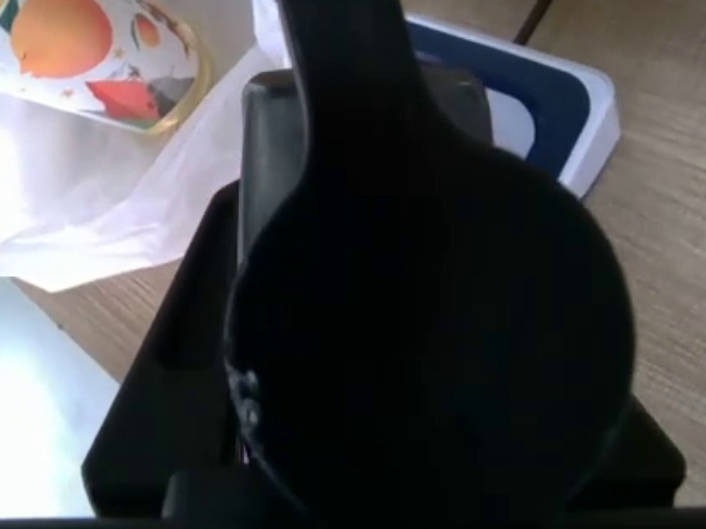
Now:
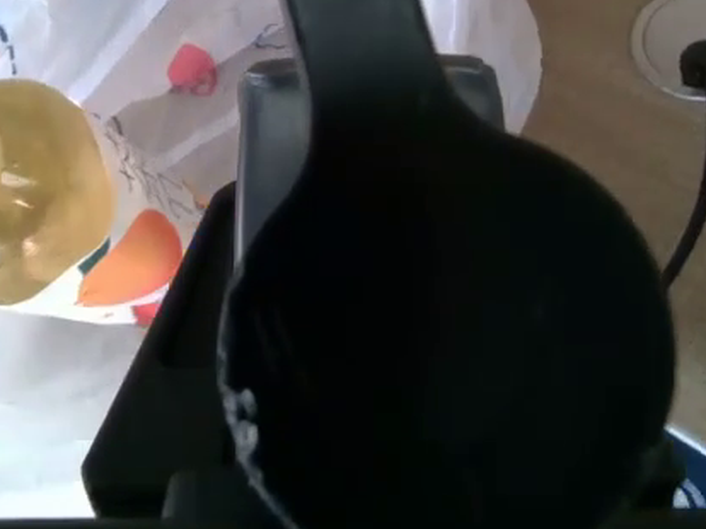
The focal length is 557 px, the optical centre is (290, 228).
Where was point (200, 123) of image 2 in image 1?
out of view
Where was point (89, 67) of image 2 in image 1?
out of view
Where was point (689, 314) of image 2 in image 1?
out of view
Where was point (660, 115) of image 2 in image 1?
out of view
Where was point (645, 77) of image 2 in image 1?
out of view
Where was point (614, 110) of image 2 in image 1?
out of view
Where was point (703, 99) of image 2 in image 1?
out of view
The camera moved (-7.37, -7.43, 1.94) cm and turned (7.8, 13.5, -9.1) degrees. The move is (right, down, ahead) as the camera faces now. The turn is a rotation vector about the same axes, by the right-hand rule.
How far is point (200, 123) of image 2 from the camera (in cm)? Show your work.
Match in image 1: out of view, so can't triangulate
Depth by eye ≈ 28.8 cm
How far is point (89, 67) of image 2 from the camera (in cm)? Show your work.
Match in image 1: out of view, so can't triangulate
Depth by eye ≈ 21.9 cm
